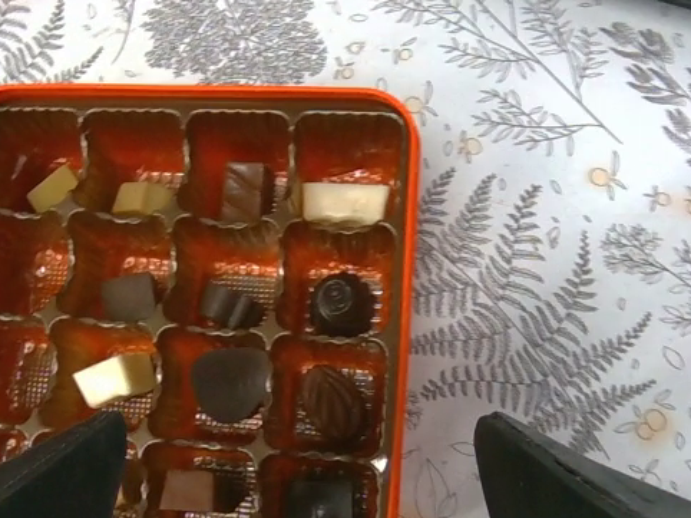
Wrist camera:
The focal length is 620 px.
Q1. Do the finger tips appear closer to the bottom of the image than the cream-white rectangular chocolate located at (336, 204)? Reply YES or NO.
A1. YES.

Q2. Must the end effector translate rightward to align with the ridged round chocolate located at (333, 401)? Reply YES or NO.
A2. YES

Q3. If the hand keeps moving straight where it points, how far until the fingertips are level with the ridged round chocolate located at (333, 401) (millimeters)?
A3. Still 63 millimeters.

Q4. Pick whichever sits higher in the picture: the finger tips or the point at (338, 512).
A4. The finger tips are higher in the picture.

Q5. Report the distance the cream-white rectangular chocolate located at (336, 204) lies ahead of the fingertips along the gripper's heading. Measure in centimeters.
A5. Approximately 12.7 centimeters.

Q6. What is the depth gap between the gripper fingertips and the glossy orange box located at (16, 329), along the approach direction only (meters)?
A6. Approximately 0.094 meters.

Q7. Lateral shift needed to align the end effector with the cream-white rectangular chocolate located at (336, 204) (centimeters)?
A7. 1.4 centimeters to the right, more or less.

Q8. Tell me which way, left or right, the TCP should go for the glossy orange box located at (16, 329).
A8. Left, as far as I can tell.

